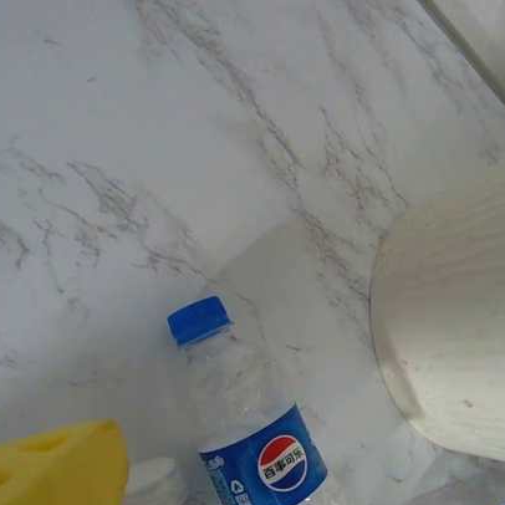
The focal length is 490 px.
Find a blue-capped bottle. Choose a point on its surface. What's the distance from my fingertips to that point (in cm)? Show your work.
Where the fingertips would meet: pixel (329, 448), depth ≈ 9.5 cm
Blue-capped bottle: pixel (260, 457), depth ≈ 23.4 cm
Ahead = object depth - fingertip depth = 23.4 - 9.5 = 13.9 cm
Right of the fingertips ≈ -3.2 cm
Down from the fingertips ≈ 4.8 cm
Distance = sqrt(ahead^2 + right^2 + down^2) = sqrt(13.9^2 + (-3.2)^2 + 4.8^2) = 15.0 cm
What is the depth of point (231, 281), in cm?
29.9
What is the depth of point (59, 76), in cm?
25.4
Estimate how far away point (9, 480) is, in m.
0.07
